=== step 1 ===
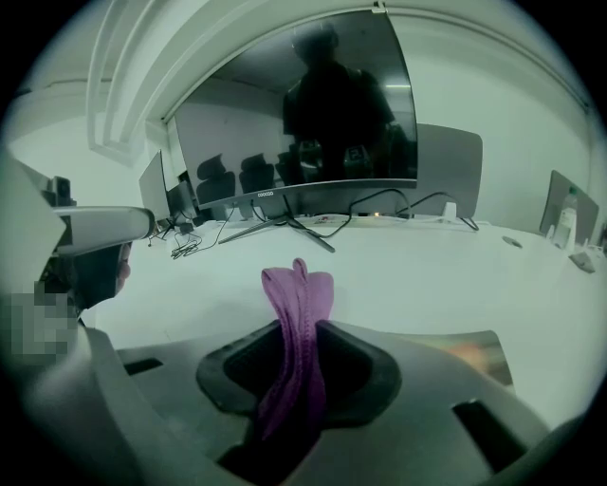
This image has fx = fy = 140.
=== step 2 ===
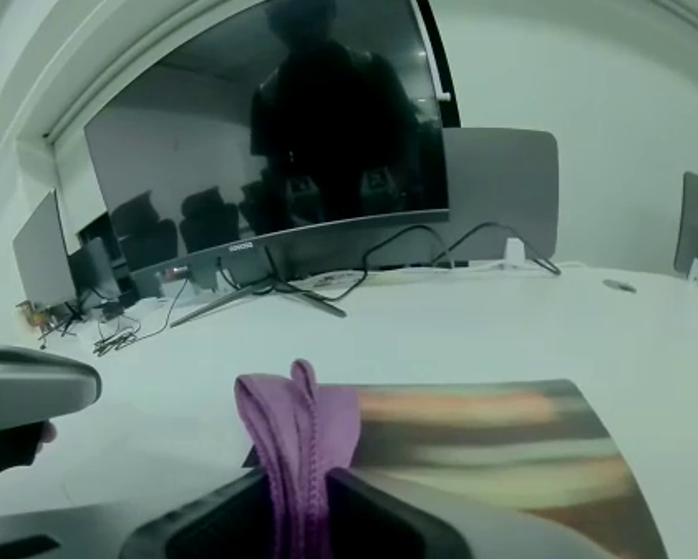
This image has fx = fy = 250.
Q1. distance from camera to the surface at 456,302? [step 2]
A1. Around 33.8 cm.

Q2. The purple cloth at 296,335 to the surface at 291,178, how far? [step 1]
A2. That's roughly 27.4 cm.

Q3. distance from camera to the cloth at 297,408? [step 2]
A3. It's roughly 9.8 cm from the lens.

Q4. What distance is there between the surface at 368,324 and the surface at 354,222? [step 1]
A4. About 28.9 cm, straight-line.

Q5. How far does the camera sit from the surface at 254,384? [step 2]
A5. About 10.5 cm.

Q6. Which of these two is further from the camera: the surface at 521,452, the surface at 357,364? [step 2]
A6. That would be the surface at 357,364.

